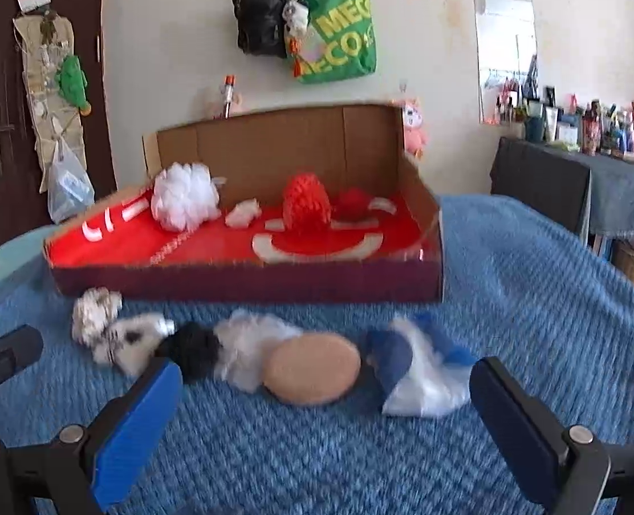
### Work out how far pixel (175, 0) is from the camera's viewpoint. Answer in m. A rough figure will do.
1.17

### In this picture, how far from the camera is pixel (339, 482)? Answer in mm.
124

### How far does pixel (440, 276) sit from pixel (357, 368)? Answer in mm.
91

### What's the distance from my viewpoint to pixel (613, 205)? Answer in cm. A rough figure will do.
71

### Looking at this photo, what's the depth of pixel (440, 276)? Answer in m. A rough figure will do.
0.23

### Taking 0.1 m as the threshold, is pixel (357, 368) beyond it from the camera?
Yep.

